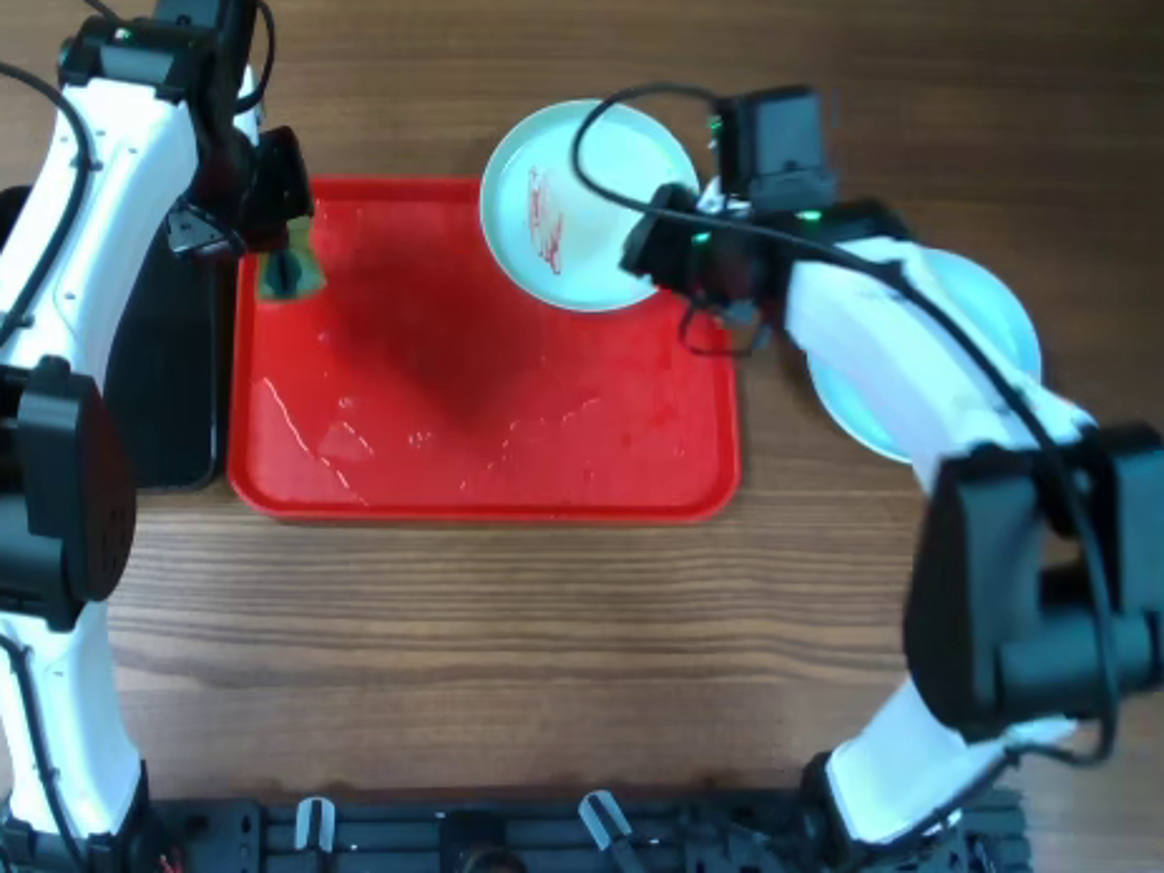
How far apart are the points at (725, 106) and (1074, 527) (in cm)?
32.7
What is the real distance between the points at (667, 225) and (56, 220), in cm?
42.8
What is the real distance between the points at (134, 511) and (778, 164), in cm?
41.5
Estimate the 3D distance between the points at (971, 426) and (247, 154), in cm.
45.2
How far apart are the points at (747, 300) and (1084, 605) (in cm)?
37.9
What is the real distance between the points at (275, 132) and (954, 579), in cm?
51.5
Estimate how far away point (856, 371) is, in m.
0.583
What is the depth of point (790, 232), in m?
0.622
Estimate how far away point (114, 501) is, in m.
0.532
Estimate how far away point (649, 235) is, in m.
0.791
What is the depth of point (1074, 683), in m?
0.465
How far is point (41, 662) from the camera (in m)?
0.566
